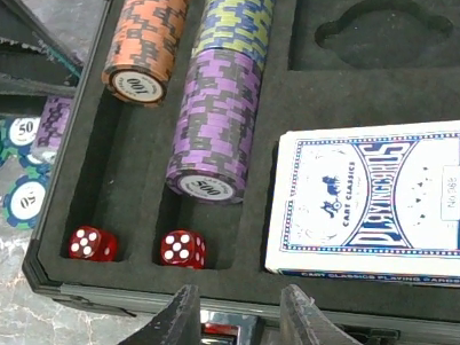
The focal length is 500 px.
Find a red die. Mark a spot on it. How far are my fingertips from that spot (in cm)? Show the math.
Where the fingertips would meet: at (239, 294), depth ≈ 15.0 cm
Red die: at (181, 245), depth ≈ 23.5 cm
Forward = object depth − fingertip depth = 23.5 − 15.0 = 8.5 cm
Right of the fingertips ≈ -2.8 cm
Down from the fingertips ≈ -1.3 cm
Total distance = √(forward² + right² + down²) = √(8.5² + (-2.8)² + (-1.3)²) = 9.0 cm
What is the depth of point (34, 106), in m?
0.318
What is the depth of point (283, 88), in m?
0.247
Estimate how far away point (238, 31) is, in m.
0.247
